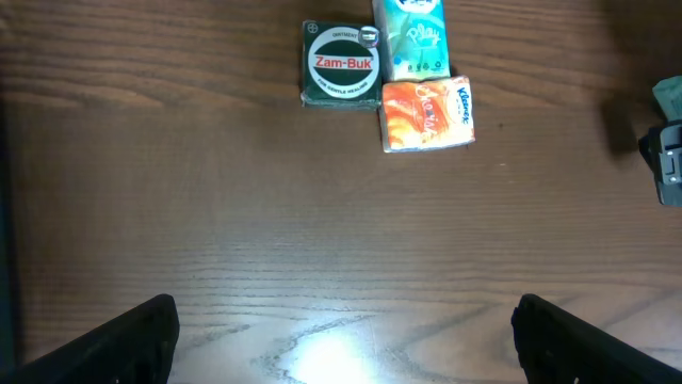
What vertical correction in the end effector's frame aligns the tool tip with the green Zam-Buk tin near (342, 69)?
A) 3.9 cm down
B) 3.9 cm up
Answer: B)
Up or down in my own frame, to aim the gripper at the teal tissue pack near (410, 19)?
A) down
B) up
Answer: B)
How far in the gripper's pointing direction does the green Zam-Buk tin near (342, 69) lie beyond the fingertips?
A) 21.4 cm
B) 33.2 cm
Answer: A)
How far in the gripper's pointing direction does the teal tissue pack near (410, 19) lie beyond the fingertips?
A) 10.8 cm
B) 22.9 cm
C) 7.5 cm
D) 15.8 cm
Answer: B)
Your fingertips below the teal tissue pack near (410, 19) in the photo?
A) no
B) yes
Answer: B)
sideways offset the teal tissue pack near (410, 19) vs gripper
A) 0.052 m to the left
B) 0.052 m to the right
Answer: B)
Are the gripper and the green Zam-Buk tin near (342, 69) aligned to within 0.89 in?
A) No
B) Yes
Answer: A)
